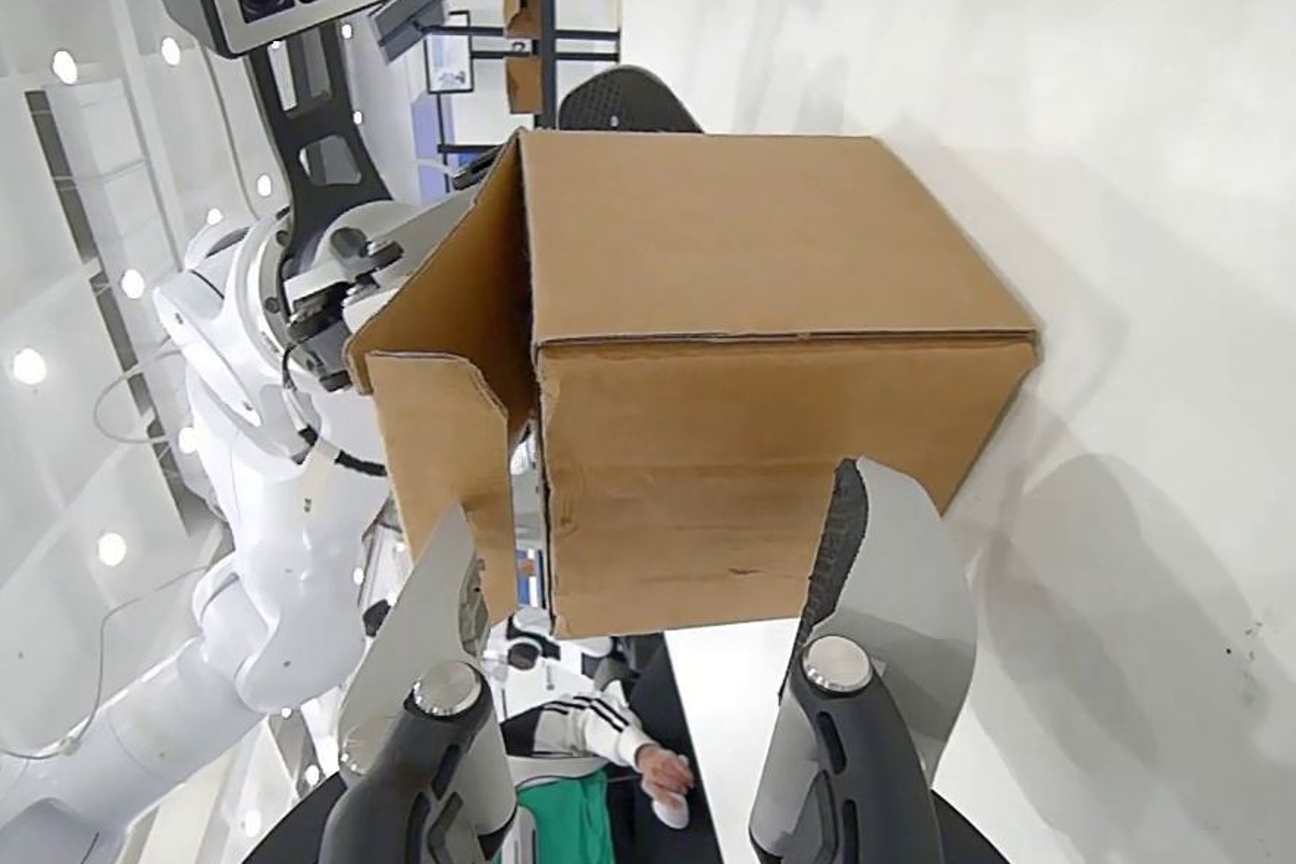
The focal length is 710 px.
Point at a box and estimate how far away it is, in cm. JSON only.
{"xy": [711, 319], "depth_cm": 10.2}
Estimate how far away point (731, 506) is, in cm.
12.7
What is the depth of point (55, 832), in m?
0.51
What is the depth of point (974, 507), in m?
0.13
